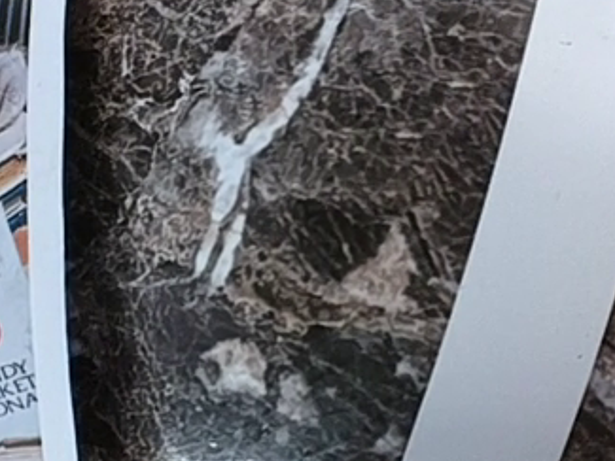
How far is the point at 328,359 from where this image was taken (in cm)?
11.6

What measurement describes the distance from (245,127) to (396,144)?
33 millimetres

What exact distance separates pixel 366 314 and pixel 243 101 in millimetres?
51

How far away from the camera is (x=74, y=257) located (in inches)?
5.95

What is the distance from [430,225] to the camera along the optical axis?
0.110 metres

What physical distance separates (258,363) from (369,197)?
38 millimetres

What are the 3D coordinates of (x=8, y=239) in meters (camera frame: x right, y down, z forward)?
(-0.076, 0.001, 0.153)

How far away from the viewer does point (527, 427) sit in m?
0.098

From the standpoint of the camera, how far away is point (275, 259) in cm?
12.4

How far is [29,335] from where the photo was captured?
14.3cm

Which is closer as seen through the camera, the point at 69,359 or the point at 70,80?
the point at 69,359

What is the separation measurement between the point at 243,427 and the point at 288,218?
0.042m

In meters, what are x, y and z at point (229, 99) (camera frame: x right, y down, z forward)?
(-0.016, -0.028, 0.134)

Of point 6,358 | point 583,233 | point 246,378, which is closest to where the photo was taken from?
point 583,233

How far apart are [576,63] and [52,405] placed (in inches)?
5.01

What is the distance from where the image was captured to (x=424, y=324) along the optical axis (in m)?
0.109

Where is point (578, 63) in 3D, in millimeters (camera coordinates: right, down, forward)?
(45, -29, 101)

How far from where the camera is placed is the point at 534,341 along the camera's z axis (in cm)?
9.9

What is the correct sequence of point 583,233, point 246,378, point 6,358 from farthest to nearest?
point 6,358, point 246,378, point 583,233

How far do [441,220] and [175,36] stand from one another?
3.02 inches

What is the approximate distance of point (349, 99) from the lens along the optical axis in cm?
12.0

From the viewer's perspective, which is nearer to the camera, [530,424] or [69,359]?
[530,424]

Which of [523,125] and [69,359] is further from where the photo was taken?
[69,359]
